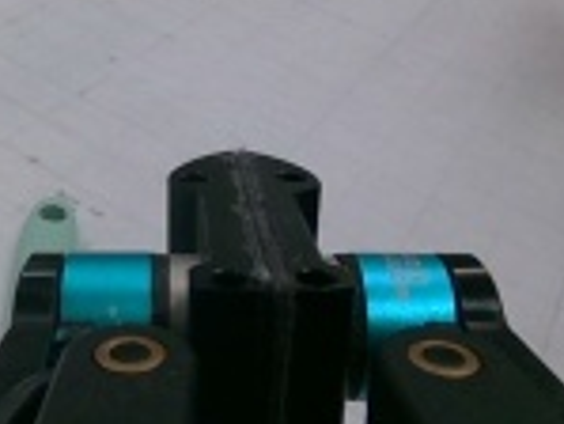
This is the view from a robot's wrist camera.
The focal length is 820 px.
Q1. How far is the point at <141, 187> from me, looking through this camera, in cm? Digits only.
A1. 24.8

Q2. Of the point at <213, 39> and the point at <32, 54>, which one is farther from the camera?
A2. point at <213, 39>

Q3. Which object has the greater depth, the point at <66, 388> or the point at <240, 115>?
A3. point at <240, 115>

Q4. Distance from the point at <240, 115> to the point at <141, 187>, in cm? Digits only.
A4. 5.8

